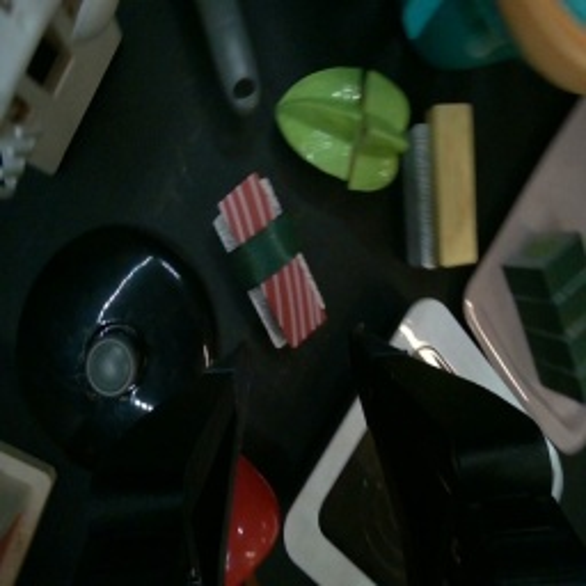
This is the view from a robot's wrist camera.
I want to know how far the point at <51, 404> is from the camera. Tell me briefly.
From the viewpoint of this photo, the point at <51, 404> is 8.8 in away.
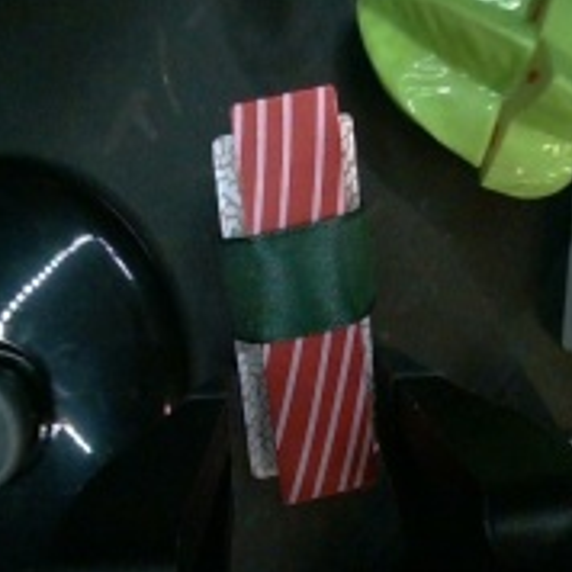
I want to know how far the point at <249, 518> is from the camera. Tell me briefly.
From the viewpoint of this photo, the point at <249, 518> is 6.7 in away.
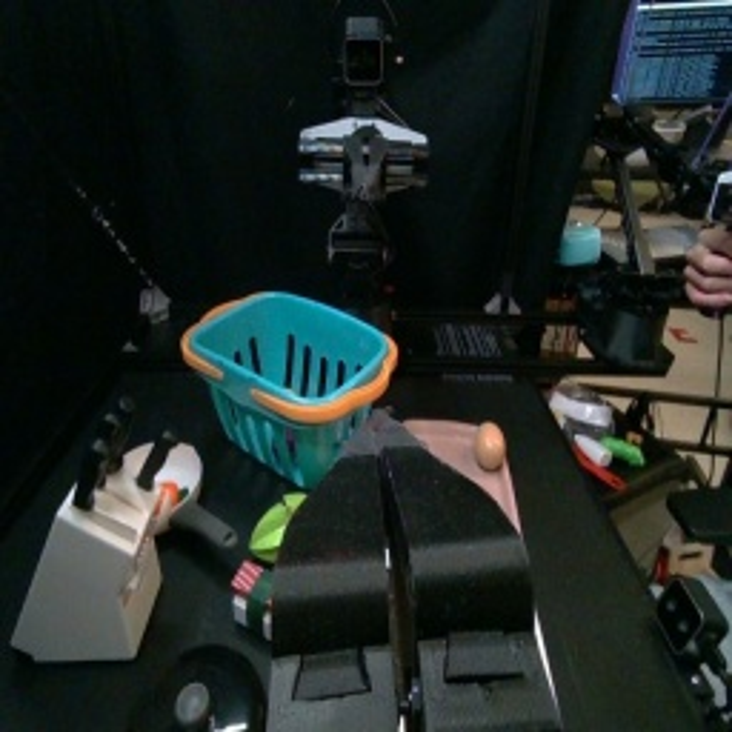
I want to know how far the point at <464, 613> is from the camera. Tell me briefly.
From the viewpoint of this photo, the point at <464, 613> is 2.8 in away.
